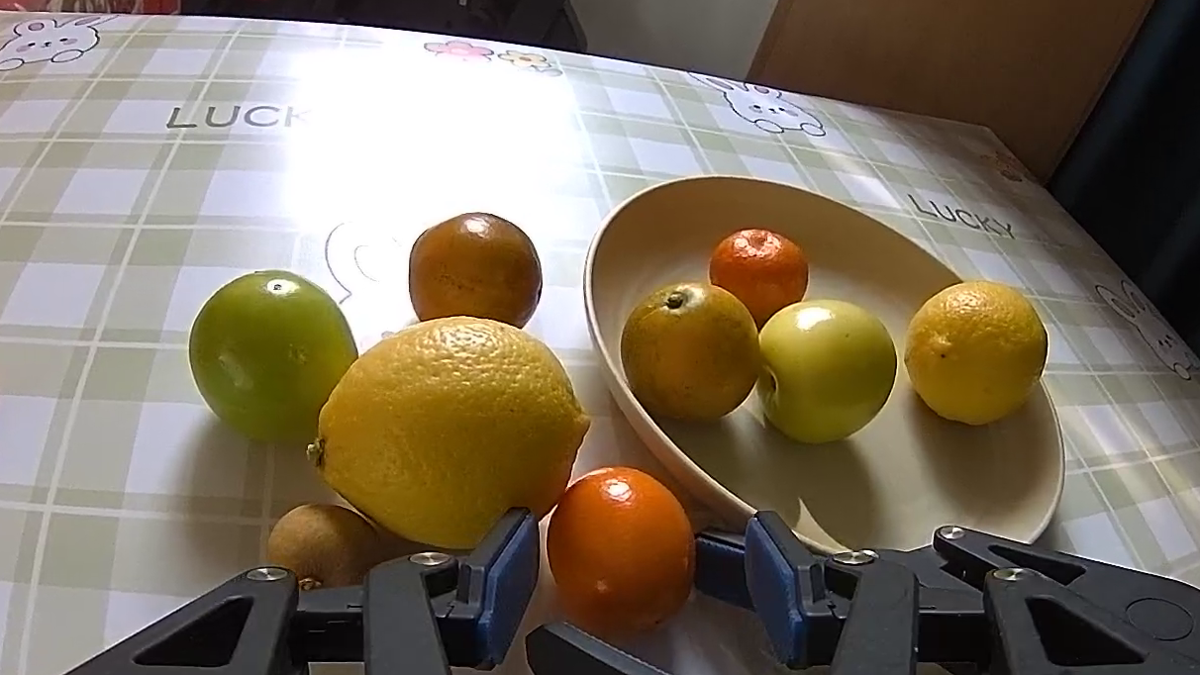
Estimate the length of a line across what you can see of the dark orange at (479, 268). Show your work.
Real size ≈ 4.1 cm
Opposite edges: (409, 263), (541, 273)
Size in pixels = sqrt((541 - 409)^2 + (273 - 263)^2) = 132 px
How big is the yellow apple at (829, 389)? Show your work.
Real size ≈ 4.6 cm
Opposite edges: (824, 299), (833, 442)
Size in pixels = sqrt((833 - 824)^2 + (442 - 299)^2) = 143 px
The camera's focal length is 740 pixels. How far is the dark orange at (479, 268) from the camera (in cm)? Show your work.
Distance from the camera = focal length * real size / size in pixels = 740 * 4.1 / 132 = 23.0 cm
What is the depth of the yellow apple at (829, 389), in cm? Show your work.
Distance from the camera = focal length * real size / size in pixels = 740 * 4.6 / 143 = 23.8 cm
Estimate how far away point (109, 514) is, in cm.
15.4
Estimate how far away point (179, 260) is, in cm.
22.2
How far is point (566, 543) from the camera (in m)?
0.17
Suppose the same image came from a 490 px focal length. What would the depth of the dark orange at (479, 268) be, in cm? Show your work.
Distance from the camera = focal length * real size / size in pixels = 490 * 4.1 / 132 = 15.2 cm
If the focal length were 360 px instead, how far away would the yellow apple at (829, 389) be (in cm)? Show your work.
Distance from the camera = focal length * real size / size in pixels = 360 * 4.6 / 143 = 11.6 cm
